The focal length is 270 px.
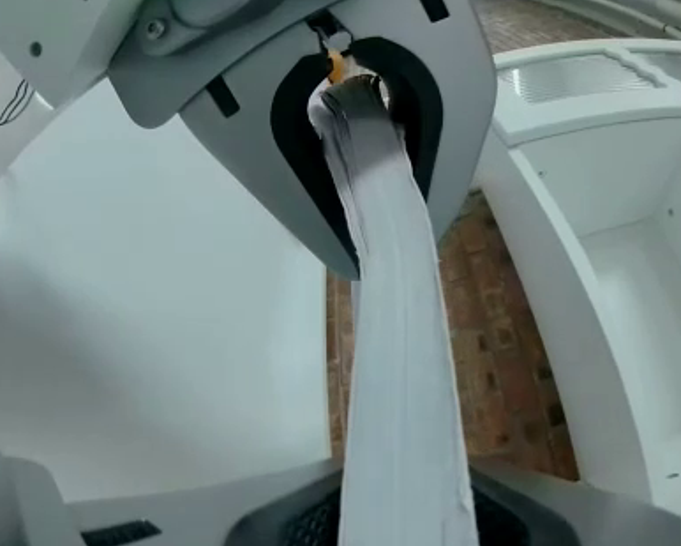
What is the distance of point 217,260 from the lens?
0.523 metres

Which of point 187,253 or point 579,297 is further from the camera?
point 187,253

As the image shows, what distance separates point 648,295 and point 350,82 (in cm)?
53.9

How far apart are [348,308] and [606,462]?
0.604 meters

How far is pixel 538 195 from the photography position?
8.74 inches

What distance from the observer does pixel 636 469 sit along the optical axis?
0.085m

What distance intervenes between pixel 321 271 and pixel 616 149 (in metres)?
0.646

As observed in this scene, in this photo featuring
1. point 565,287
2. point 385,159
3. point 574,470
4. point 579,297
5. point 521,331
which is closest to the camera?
point 385,159

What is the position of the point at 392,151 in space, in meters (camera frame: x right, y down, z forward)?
(0.016, -0.040, 0.085)

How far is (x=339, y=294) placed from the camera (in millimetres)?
727

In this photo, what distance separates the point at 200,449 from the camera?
12.90 inches

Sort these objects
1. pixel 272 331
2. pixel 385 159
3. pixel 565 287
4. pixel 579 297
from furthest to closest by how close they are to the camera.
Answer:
pixel 272 331 → pixel 565 287 → pixel 579 297 → pixel 385 159

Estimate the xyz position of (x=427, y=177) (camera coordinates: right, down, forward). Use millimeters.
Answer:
(29, -34, 89)

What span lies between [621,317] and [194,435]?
27.16 inches

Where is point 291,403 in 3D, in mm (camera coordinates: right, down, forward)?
(-101, 244, 482)

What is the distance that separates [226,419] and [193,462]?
8.5 centimetres

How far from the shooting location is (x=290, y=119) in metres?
0.086

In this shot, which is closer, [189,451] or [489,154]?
[189,451]

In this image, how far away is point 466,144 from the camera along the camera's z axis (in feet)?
0.265

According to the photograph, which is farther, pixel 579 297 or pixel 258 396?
pixel 258 396

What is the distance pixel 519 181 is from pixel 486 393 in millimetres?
366

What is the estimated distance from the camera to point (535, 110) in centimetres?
26.6

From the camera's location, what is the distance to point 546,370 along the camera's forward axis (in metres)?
0.360
